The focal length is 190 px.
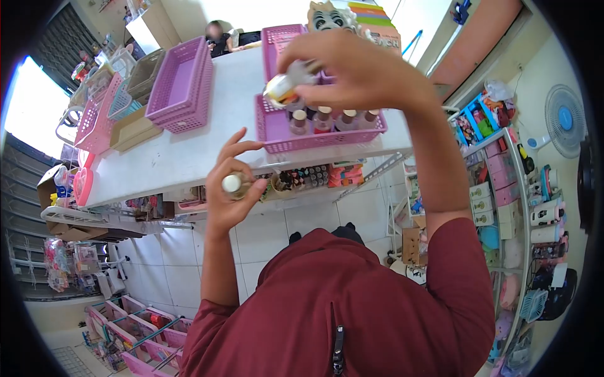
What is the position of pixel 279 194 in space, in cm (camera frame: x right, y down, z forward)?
(-7.9, 4.5, 82.8)

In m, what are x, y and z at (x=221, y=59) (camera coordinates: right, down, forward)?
(-0.232, -0.380, 0.468)

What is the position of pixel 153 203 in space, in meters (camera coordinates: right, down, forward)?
(-0.652, 0.089, 0.695)

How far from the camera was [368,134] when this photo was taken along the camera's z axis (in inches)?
14.11

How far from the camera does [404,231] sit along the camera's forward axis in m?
0.874

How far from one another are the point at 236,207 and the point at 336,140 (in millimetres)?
227

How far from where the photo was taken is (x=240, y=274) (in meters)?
1.316

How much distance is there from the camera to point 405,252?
846 millimetres

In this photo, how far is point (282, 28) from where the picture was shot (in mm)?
414

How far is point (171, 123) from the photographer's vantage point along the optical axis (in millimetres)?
360

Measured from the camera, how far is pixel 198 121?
0.390m

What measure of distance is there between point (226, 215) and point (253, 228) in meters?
1.180

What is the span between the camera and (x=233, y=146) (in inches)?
10.91

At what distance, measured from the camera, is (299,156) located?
15.52 inches
